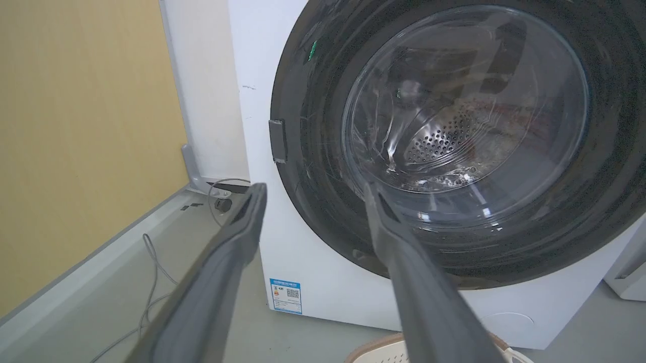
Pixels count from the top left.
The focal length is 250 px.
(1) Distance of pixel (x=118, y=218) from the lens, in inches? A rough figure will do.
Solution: 30 in.
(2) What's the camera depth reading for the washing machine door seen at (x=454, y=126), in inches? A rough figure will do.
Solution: 14 in.
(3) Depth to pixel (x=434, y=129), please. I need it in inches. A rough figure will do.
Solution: 15 in.
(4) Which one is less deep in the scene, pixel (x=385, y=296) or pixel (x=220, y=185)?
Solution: Pixel (x=385, y=296).
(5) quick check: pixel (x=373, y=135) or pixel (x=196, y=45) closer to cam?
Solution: Pixel (x=373, y=135).
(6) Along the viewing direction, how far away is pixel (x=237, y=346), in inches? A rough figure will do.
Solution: 21 in.
